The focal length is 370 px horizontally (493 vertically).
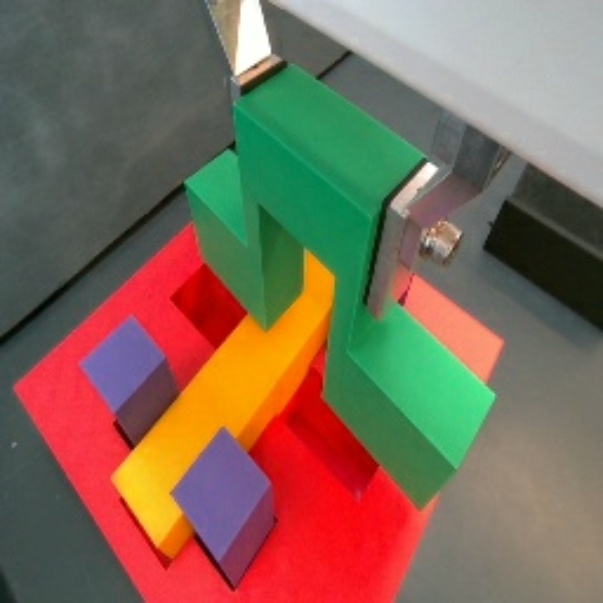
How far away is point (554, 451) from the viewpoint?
274 mm

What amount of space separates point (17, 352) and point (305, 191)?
0.988 feet

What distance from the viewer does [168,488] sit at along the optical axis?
177mm

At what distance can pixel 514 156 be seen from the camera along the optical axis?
1.438ft

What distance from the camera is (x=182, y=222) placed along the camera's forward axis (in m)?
0.38

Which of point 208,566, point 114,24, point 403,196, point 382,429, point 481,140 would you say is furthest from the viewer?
point 114,24

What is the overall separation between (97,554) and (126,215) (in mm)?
226

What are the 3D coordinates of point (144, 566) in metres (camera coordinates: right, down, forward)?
(-0.076, 0.101, 0.187)

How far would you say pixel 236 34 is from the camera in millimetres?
134

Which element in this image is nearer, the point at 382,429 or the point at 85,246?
the point at 382,429

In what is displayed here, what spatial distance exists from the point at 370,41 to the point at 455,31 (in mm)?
18

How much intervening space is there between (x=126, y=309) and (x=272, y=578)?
16.5 cm

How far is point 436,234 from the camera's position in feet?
0.35

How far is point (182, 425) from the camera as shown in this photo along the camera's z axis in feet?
0.63

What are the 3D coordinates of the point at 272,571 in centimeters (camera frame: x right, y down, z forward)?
(-1.1, 10.3, 18.8)

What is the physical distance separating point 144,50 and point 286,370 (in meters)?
0.30

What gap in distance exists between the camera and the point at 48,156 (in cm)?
32.1

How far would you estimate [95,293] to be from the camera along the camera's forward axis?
1.100 feet

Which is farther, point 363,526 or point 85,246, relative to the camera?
point 85,246

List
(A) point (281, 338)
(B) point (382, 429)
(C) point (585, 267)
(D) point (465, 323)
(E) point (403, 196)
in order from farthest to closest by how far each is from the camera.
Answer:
(C) point (585, 267), (D) point (465, 323), (A) point (281, 338), (B) point (382, 429), (E) point (403, 196)

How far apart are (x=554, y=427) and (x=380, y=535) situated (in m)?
0.18

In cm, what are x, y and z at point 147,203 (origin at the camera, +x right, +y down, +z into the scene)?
(-14.8, -7.6, 37.0)

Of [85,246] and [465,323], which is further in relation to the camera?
[85,246]
